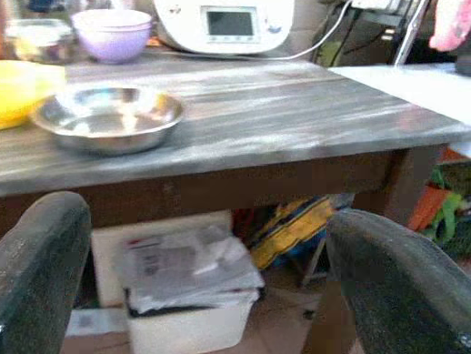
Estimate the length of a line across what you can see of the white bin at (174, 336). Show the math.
Actual size ≈ 29.6 cm
Opposite edges: (130, 341), (243, 330)
Size in the image = sqrt((243 - 130)^2 + (341 - 330)^2) = 114 px
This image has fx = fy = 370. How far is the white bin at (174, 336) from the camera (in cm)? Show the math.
Distance = focal length * actual size / size in the image = 370 * 29.6 / 114 = 96.1 cm
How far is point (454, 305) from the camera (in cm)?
6.1
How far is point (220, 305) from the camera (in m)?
0.855
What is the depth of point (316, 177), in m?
0.476
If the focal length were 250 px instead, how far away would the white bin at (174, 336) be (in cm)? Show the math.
Distance = focal length * actual size / size in the image = 250 * 29.6 / 114 = 64.9 cm
